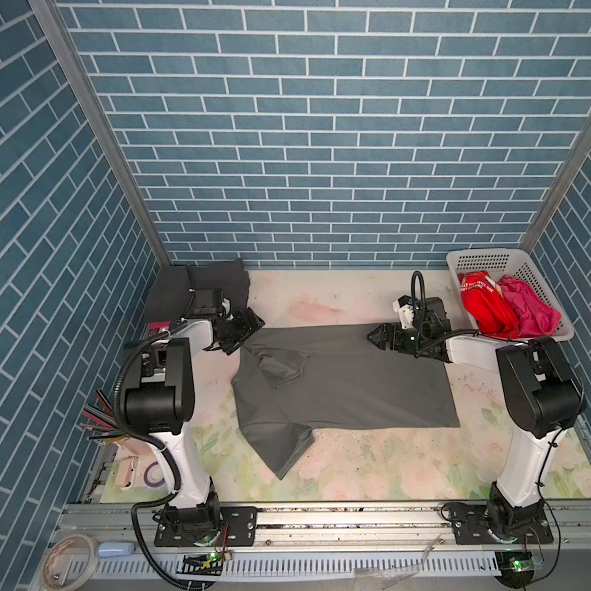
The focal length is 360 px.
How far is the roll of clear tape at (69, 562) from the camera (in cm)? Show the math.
Edge pixels: (42, 562), (96, 562)
Actual size ≈ 10.5 cm
Size in pixels = 96 − 42 = 54 px
Depth = focal length × actual size / size in pixels = 360 × 10.5 / 54 = 70.0 cm
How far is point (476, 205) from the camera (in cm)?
108.2
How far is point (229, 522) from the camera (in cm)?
75.3
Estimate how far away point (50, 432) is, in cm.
73.1
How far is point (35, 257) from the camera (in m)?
0.70
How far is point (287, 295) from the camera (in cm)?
115.7
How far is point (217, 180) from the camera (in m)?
1.01
